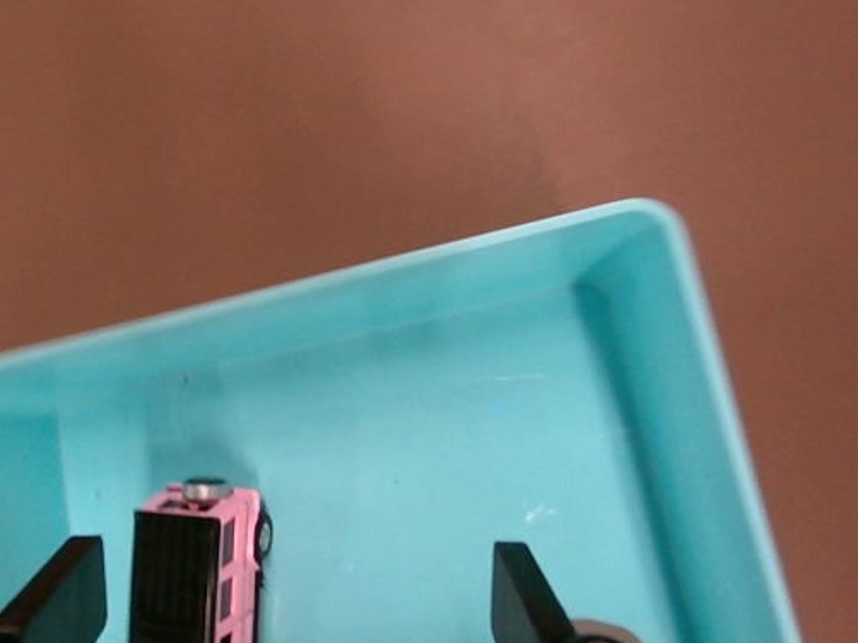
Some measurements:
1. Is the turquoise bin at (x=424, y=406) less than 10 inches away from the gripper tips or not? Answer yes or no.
Yes
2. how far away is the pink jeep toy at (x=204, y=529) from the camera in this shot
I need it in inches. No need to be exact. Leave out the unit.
11
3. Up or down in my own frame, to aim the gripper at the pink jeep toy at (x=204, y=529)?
down
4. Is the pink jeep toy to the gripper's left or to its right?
left
